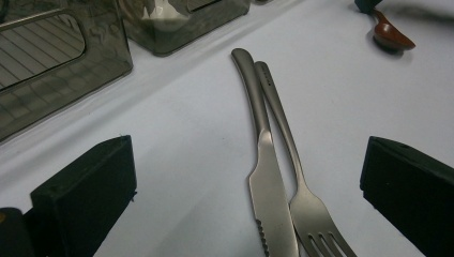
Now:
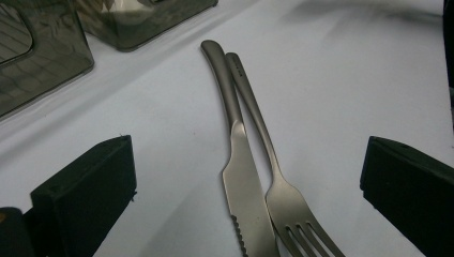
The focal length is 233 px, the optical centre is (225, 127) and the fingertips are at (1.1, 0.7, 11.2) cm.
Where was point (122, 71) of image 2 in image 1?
[157, 74]
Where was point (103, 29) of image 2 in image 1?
[142, 35]
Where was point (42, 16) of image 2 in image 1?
[94, 24]
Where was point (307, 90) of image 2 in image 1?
[335, 102]
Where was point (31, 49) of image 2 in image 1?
[83, 54]
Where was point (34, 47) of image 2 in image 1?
[86, 52]
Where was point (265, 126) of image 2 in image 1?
[291, 135]
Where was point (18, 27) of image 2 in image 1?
[76, 35]
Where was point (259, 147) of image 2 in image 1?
[285, 155]
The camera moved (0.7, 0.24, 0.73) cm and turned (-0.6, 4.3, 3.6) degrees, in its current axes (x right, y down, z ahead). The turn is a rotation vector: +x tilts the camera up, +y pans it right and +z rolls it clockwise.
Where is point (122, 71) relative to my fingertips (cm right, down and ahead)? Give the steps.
In image 1: (157, 74)
Lens distortion: small
With the camera's turn undone = (157, 74) rotated by (0.6, -4.3, -3.6) degrees = (134, 75)
Parallax in x = 134 - 122 = 12 px
Pixels from centre = 134 - 225 = -91 px
Depth = (focal length × move right - pixels from centre × move ahead) / parallax = (233 × 0.7 - (-91) × 0.73) / 12 = (163.1 - (-66.43)) / 12 = 229.53 / 12 = 19.1 cm
Right of the camera = (x - centre x) × depth / focal length = (122 - 225) × 19.1 / 233 = -8.4 cm
Down from the camera = (y - centre y) × depth / focal length = (71 - 127) × 19.1 / 233 = -4.6 cm
From the fingertips = (right, down, depth) - fingertips = (-8.4, -4.6, 19.1) - (1.1, 0.7, 11.2) = (-9.5, -5.3, 7.9) cm
Between the fingers? no
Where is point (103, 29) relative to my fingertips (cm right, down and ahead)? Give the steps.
In image 1: (142, 35)
Lens distortion: small
With the camera's turn undone = (142, 35) rotated by (0.6, -4.3, -3.6) degrees = (115, 35)
Parallax in x = 115 - 103 = 12 px
Pixels from centre = 115 - 225 = -110 px
Depth = (focal length × move right - pixels from centre × move ahead) / parallax = (233 × 0.7 - (-110) × 0.73) / 12 = (163.1 - (-80.3)) / 12 = 243.4 / 12 = 20.3 cm
Right of the camera ≈ -10.9 cm
Down from the camera ≈ -8.6 cm
From the fingertips = (right, down, depth) - fingertips = (-10.9, -8.6, 20.3) - (1.1, 0.7, 11.2) = (-12.0, -9.3, 9.1) cm
Between the fingers? no
